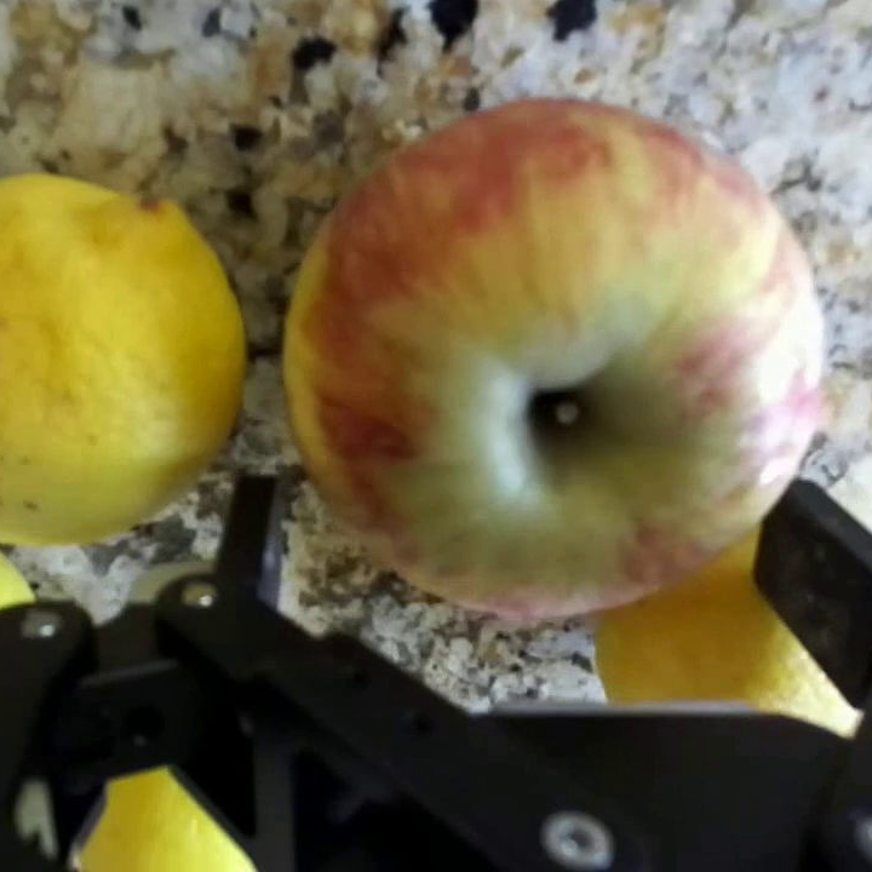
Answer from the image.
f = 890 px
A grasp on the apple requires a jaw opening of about 7.8 cm.
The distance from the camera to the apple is 12.2 cm.
